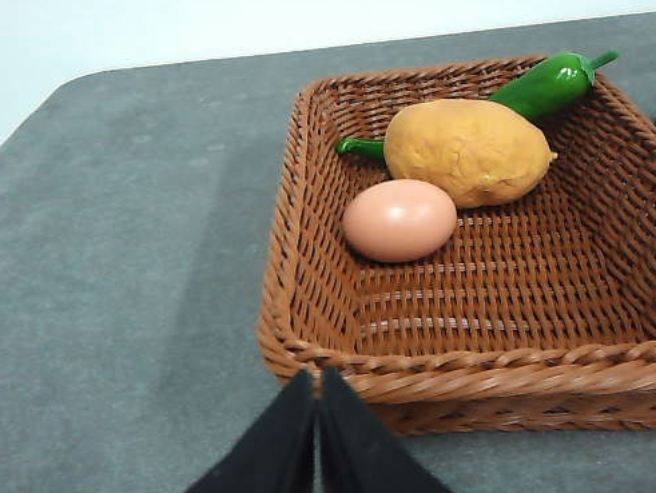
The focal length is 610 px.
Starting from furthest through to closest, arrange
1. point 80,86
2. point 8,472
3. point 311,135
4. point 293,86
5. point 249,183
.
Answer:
point 80,86
point 293,86
point 249,183
point 311,135
point 8,472

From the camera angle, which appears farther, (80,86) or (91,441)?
(80,86)

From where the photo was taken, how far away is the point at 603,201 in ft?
1.09

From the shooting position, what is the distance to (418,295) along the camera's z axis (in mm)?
306

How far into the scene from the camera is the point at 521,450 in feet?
0.79

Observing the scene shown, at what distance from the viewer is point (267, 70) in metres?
0.67

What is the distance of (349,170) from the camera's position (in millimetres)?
409

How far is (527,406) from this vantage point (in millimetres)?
226

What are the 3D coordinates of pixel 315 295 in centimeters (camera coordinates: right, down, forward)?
(-0.5, 2.2, 26.5)

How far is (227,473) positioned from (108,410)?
21.8 cm

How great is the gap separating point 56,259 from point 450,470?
27.6 centimetres

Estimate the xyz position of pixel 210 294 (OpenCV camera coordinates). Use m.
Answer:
(-0.066, 0.027, 0.341)

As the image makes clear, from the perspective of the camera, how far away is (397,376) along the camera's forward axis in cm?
19.6

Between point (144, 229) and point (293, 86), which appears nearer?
point (144, 229)

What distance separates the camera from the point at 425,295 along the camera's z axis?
1.003 feet

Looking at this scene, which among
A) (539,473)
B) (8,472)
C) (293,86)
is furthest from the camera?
(293,86)

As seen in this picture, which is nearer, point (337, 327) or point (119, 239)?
point (337, 327)

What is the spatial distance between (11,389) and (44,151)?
298 millimetres

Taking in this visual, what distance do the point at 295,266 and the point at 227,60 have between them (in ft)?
1.70

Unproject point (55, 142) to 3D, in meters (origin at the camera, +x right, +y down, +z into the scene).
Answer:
(-0.248, -0.095, 0.549)

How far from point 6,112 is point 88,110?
173mm

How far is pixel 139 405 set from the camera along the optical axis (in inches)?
10.96

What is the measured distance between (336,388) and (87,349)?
0.785ft
